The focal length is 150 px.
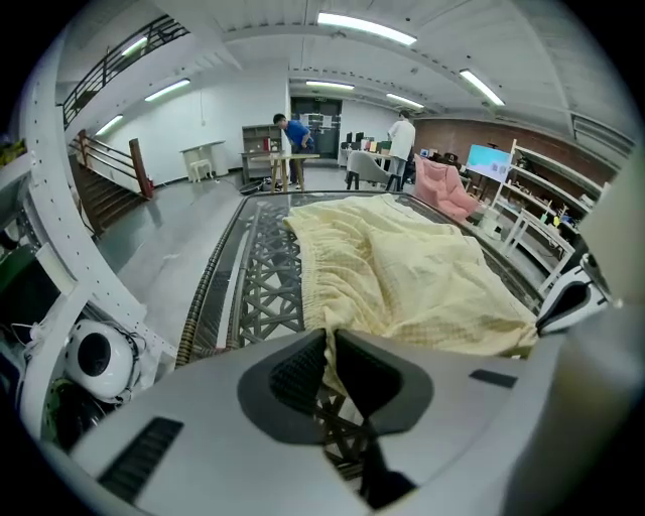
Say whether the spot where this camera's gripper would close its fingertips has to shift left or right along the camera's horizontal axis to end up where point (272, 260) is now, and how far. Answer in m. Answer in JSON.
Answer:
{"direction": "left", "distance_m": 0.089}

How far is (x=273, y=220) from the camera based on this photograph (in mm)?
333

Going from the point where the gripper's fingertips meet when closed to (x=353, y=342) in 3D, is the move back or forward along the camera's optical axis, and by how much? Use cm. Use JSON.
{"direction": "back", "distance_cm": 2.1}

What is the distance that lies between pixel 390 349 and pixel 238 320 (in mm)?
153

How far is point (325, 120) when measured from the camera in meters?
4.39

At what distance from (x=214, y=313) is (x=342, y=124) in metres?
6.43

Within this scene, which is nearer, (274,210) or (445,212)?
(274,210)

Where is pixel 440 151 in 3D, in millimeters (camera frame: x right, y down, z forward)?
(3824, -3476, 3689)

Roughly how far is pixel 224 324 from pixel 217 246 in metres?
0.15

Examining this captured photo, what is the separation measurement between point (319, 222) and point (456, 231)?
0.29m

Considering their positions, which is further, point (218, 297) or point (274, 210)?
point (274, 210)

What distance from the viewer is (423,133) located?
13.454ft

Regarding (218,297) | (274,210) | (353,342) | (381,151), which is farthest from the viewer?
(381,151)

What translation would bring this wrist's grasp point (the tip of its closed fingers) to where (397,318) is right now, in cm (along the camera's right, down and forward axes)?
(6.9, 1.3, 3.6)

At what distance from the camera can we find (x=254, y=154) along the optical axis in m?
2.83

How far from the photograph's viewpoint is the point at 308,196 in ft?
1.50

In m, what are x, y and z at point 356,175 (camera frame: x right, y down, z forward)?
(0.235, -0.611, 1.056)

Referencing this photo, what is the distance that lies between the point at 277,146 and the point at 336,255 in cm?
382.9

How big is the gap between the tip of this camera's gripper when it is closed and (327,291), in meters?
0.05

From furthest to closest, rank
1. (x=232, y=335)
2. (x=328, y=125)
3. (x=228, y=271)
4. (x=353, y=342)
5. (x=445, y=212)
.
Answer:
(x=328, y=125) > (x=445, y=212) > (x=228, y=271) > (x=232, y=335) > (x=353, y=342)

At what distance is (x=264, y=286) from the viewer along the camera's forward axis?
0.617ft

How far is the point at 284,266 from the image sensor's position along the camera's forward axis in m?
0.22

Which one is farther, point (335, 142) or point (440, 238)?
point (335, 142)

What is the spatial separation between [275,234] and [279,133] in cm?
375.7

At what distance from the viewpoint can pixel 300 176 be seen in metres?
1.40

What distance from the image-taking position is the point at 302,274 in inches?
7.23

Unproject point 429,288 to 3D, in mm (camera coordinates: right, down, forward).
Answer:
(122, 38, 156)
